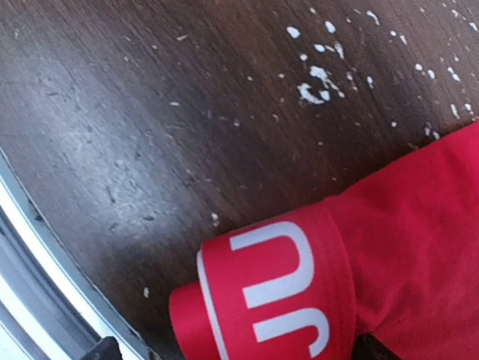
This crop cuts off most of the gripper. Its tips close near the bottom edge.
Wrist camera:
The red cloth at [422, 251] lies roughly 6.5 cm from the fingertips.
